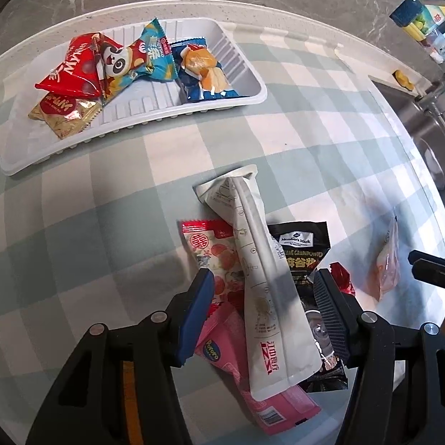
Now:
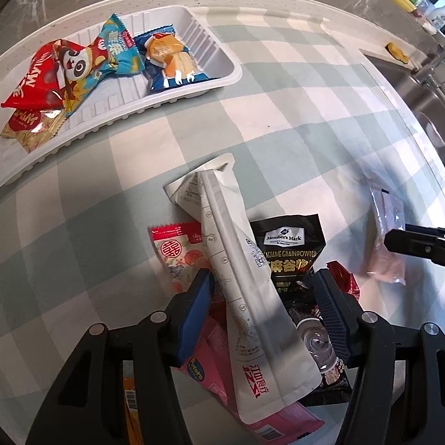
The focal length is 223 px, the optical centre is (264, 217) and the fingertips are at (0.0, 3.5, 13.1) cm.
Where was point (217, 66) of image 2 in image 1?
[245, 84]
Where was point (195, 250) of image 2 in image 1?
[220, 244]
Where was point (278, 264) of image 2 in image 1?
[290, 261]
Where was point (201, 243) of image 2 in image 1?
[228, 238]
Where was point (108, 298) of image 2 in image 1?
[133, 281]
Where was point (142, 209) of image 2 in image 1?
[172, 204]
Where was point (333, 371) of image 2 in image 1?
[331, 358]
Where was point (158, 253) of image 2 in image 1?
[187, 244]
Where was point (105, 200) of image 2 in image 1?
[137, 192]
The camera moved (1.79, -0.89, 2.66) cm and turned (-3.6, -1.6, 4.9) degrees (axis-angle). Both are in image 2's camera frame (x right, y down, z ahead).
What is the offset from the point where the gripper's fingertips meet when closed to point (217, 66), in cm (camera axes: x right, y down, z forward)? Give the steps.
In image 1: (245, 84)
Lens distortion: too large to triangulate
Estimated depth: about 18.2 cm
Right of the camera: about -4.7 cm
Down from the camera: about -15.1 cm
Offset = (right, down, depth) - fingertips = (-4.7, -15.1, 18.2) - (0.0, 3.5, 13.1) = (-4.7, -18.6, 5.1) cm
Would closing now pinch that exact spot? no
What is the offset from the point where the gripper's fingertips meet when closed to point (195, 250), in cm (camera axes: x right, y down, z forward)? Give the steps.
In image 1: (220, 244)
Lens distortion: small
Without the rotation = (220, 244) rotated by (3.6, 1.6, -4.9) degrees = (229, 233)
Shift in x = 229 - 195 = 34 px
Pixels from centre = 229 - 264 = -35 px
Depth = (focal length * move right - pixels from centre * move ahead) / shift = (223 * 1.79 - (-35) * 2.66) / 34 = (399.17 - (-93.1)) / 34 = 492.27 / 34 = 14.5 cm
Right of the camera: about -4.7 cm
Down from the camera: about 2.2 cm
Offset = (right, down, depth) - fingertips = (-4.7, 2.2, 14.5) - (0.0, 3.5, 13.1) = (-4.7, -1.3, 1.4) cm
Would closing now pinch that exact spot? no
